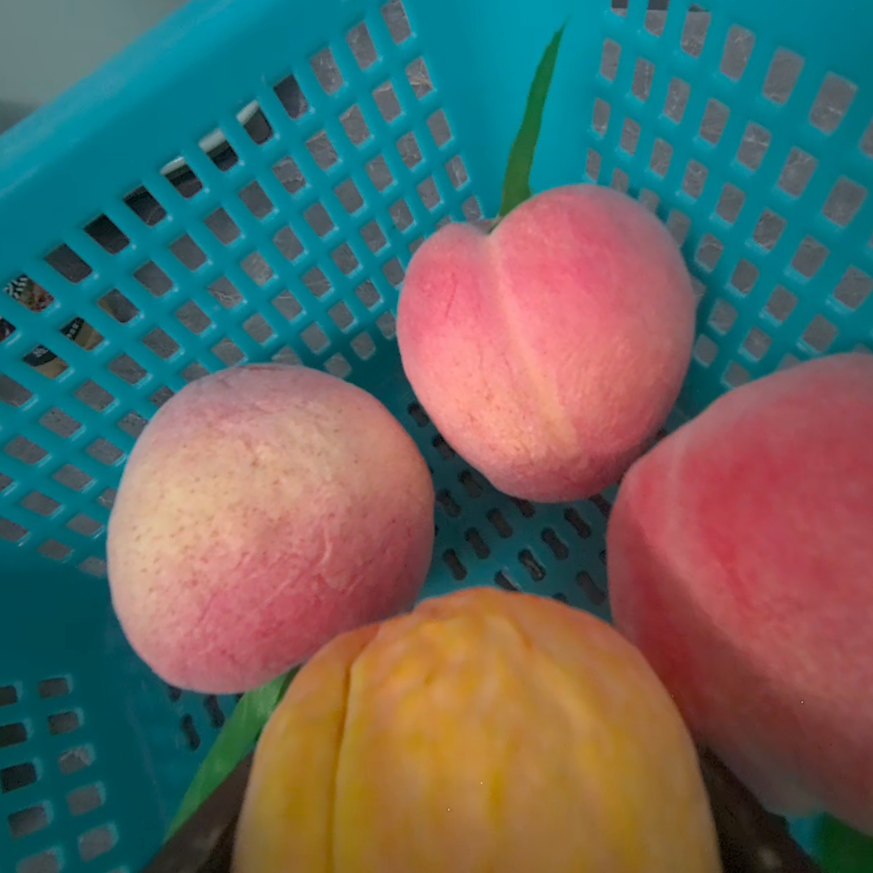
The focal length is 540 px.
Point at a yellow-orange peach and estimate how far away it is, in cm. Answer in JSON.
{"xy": [475, 746], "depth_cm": 6.4}
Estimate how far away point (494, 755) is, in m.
0.063
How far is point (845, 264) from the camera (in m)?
0.110
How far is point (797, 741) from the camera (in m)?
0.080
